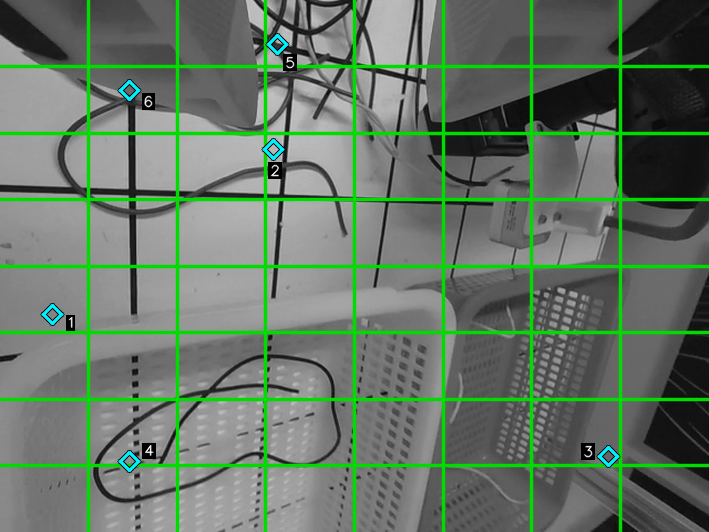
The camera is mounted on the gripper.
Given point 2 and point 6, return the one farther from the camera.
Point 2
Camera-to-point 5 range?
Roughly 28.7 cm
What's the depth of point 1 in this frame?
Roughly 26.1 cm
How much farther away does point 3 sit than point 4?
Roughly 38.7 cm
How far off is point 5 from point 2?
Roughly 6.7 cm
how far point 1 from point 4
Roughly 12.4 cm
